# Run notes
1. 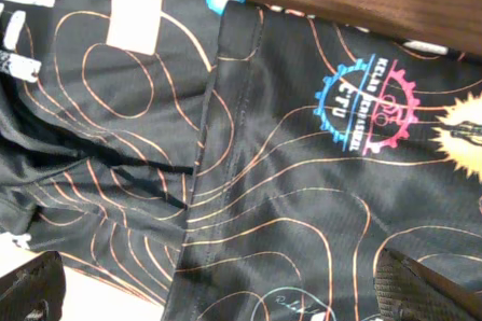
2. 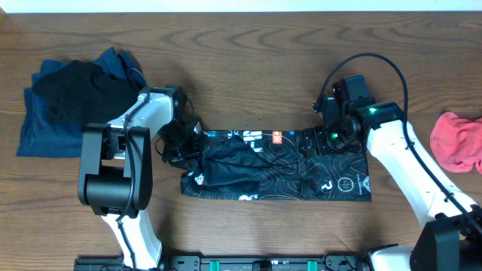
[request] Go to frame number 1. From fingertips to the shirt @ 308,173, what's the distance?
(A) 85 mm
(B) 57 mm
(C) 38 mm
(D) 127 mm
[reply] A
